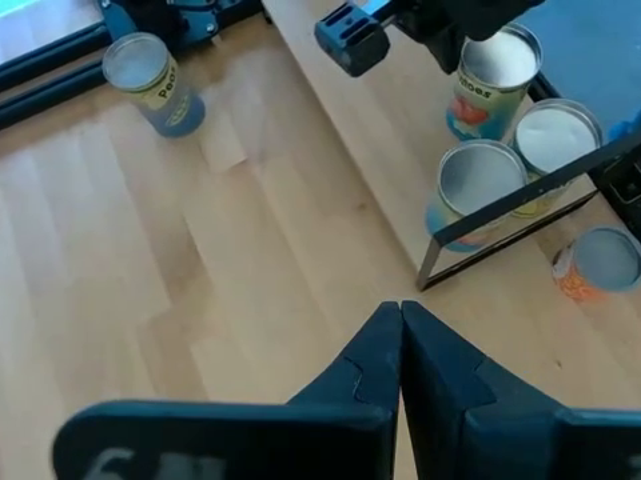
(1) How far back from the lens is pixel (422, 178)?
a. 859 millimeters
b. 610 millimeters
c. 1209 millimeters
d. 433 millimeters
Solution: d. 433 millimeters
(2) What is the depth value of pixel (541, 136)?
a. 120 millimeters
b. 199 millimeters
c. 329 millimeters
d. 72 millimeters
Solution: c. 329 millimeters
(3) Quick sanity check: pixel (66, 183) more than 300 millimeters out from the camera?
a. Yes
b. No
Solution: a. Yes
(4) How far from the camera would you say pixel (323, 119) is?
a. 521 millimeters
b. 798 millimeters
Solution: a. 521 millimeters
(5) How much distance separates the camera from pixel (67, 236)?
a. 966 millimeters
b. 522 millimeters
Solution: b. 522 millimeters
